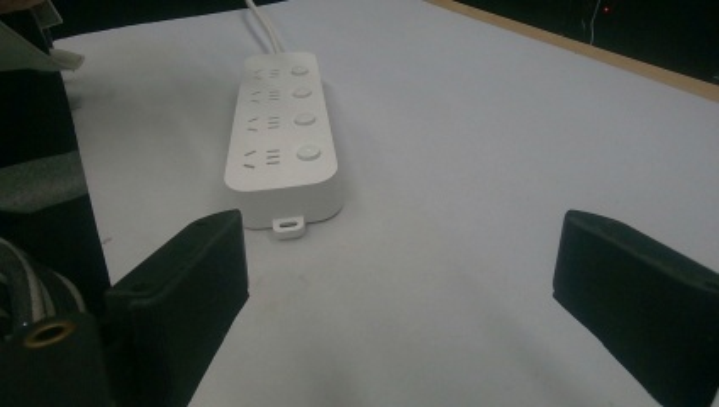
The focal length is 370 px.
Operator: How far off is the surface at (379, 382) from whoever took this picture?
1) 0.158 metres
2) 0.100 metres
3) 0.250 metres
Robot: 1) 0.158 metres
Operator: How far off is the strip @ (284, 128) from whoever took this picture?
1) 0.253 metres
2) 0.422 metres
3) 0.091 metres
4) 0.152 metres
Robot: 1) 0.253 metres
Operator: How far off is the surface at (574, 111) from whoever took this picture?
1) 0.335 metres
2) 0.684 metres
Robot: 1) 0.335 metres
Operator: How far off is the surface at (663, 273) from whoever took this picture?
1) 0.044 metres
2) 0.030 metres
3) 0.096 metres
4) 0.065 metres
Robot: 4) 0.065 metres
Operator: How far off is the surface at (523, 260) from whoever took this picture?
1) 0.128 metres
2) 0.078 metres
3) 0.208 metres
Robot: 3) 0.208 metres
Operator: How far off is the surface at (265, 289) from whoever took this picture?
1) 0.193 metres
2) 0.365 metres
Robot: 1) 0.193 metres
